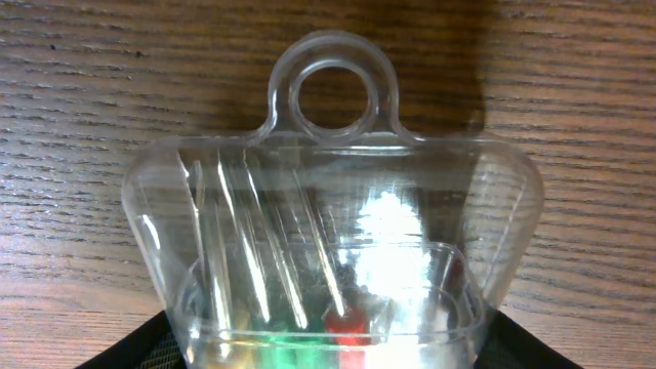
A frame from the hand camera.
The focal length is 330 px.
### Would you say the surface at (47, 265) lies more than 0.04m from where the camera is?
yes

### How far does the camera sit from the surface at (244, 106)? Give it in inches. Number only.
2.7

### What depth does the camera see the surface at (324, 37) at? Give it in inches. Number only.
2.4

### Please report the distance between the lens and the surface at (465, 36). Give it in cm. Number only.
6.1

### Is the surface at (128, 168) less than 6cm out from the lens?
no

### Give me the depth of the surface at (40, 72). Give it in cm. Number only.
6.5

